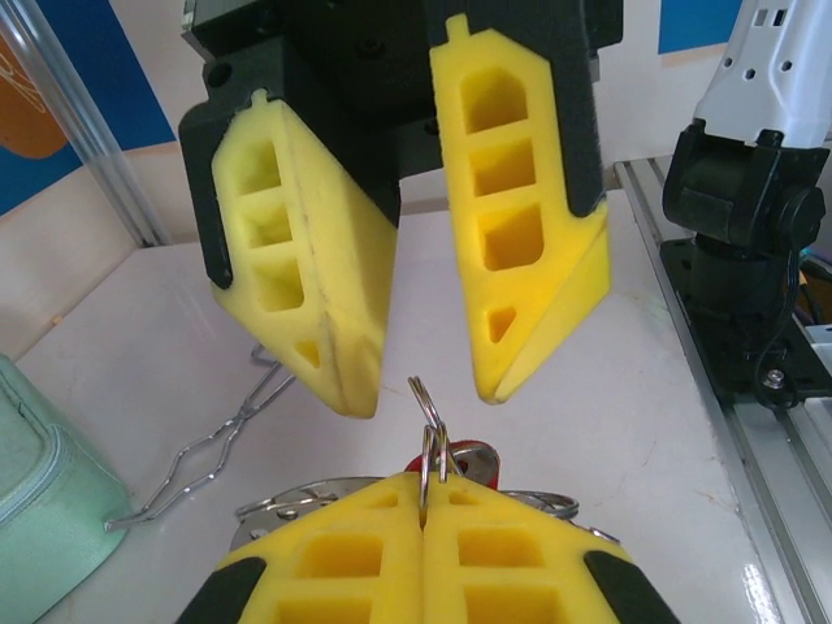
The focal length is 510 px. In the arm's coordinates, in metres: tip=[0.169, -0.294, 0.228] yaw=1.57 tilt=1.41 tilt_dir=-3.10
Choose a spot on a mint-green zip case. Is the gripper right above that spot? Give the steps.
Mint-green zip case: at (59, 490)
Where the gripper would land: below the picture
Error right in the picture ≈ -0.263 m
Error up in the picture ≈ 0.134 m
Picture right, in the arm's axes = (cos(yaw), sin(yaw)) = (cos(1.57), sin(1.57)) = (0.001, 1.000)
Picture up, in the arm's axes = (-sin(yaw), cos(yaw)) = (-1.000, 0.001)
Move = error right * picture right + error up * picture up = -0.263 * (0.001, 1.000) + 0.134 * (-1.000, 0.001) = (-0.134, -0.263) m
Target = tip + move = (0.169, -0.294) + (-0.134, -0.263) = (0.035, -0.557) m
Distance to move = sqrt((-0.134)^2 + (-0.263)^2) = 0.295 m
Lined up (within 0.02 m)? 0.295 >= 0.02, so no
